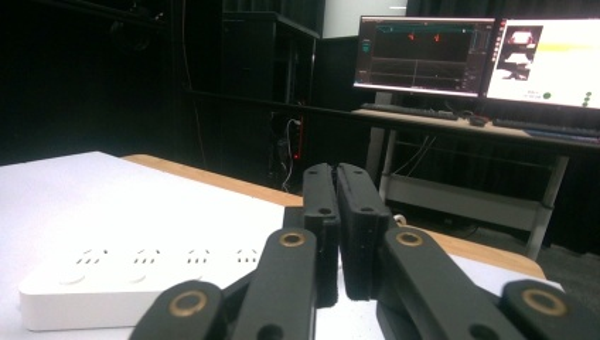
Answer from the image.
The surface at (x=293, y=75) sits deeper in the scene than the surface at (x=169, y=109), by 57 cm.
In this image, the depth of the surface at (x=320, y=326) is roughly 25 cm.
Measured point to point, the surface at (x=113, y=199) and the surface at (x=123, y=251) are 21 cm apart.
